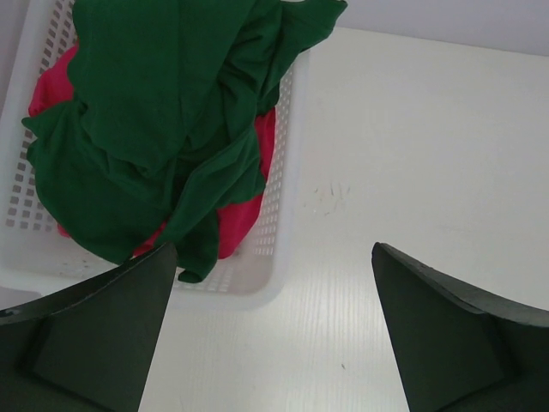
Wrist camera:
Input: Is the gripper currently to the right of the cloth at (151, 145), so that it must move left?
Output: Yes.
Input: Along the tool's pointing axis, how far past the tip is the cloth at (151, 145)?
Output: Roughly 0.13 m.
